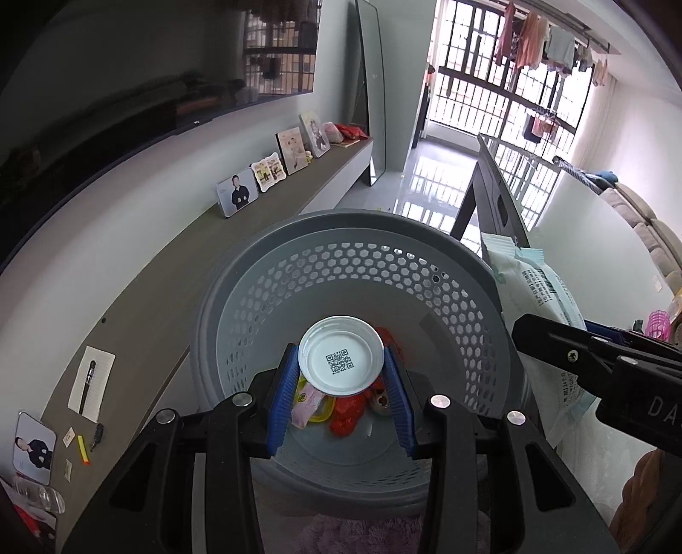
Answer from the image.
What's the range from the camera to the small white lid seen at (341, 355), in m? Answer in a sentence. Looking through the camera, the small white lid seen at (341, 355) is about 0.122 m away.
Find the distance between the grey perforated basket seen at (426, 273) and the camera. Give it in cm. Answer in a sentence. From the lens, the grey perforated basket seen at (426, 273) is about 27.0 cm away.
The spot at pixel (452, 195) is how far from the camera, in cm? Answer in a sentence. From where the picture was taken, the spot at pixel (452, 195) is about 195.0 cm away.
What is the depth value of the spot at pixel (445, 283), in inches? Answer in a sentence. The distance between the lens and the spot at pixel (445, 283) is 10.2 in.
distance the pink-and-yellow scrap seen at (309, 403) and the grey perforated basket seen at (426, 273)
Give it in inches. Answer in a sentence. The direct distance between the pink-and-yellow scrap seen at (309, 403) and the grey perforated basket seen at (426, 273) works out to 8.7 in.
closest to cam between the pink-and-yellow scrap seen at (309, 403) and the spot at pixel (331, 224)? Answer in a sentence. In the comparison between the pink-and-yellow scrap seen at (309, 403) and the spot at pixel (331, 224), the closer to the camera is the spot at pixel (331, 224).
